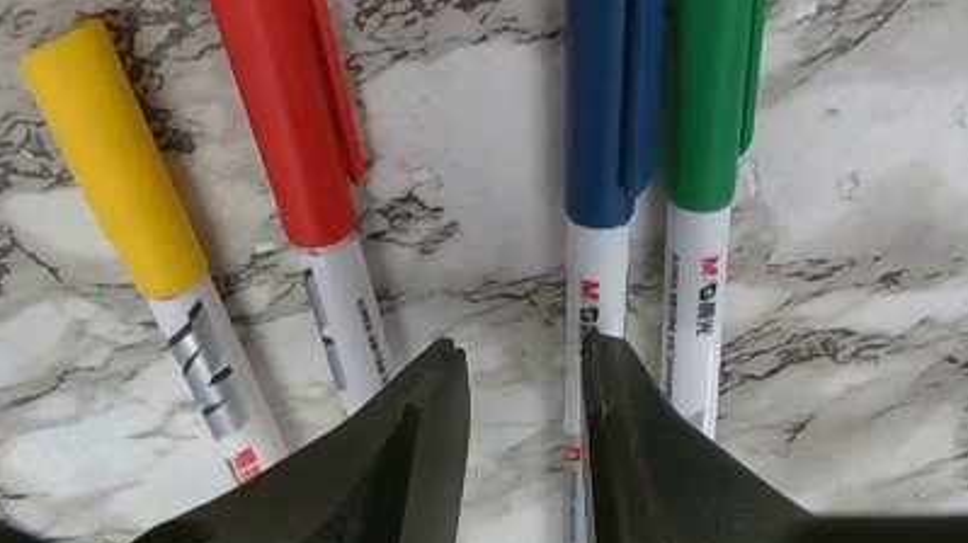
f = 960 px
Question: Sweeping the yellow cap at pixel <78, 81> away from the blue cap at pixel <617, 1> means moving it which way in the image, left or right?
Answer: left

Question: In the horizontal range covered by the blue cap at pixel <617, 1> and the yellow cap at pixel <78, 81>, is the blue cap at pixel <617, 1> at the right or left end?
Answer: right

